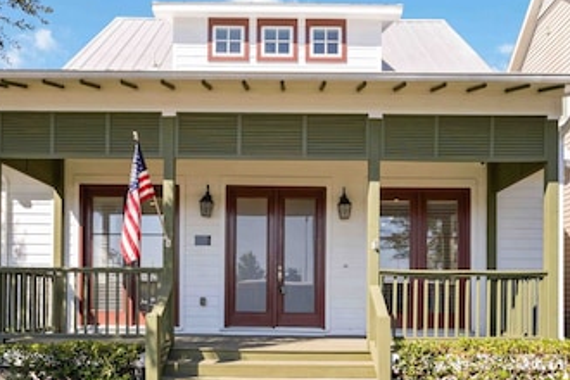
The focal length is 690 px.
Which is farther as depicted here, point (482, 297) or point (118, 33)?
point (118, 33)

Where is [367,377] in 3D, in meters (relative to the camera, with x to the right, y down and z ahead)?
(0.98, 2.25, 8.27)

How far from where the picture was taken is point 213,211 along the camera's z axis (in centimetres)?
1089

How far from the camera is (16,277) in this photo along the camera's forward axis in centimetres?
876

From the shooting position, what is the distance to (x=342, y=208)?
10.8m

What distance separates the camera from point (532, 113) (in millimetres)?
9054

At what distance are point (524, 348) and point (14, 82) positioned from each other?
7.03m

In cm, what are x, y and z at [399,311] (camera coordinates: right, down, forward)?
(177, 188, 1066)

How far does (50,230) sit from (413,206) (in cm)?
582

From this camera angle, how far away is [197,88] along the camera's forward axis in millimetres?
8904

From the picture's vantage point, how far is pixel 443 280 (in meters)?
8.97

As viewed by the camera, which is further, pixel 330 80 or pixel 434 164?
pixel 434 164

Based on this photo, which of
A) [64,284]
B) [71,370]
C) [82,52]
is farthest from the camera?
[82,52]

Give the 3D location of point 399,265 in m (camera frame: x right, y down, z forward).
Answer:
(1.85, 1.21, 11.17)

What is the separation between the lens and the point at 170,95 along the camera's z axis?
895 cm

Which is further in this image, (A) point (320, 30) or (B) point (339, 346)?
(A) point (320, 30)

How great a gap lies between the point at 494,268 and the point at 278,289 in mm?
3395

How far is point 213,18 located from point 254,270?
13.9 feet

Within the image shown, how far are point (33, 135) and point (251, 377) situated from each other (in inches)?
164

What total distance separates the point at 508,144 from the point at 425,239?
2.61m

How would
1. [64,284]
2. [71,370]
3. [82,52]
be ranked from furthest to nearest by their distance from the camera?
[82,52], [64,284], [71,370]

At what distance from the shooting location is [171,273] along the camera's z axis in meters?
8.75

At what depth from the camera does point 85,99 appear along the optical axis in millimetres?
8952
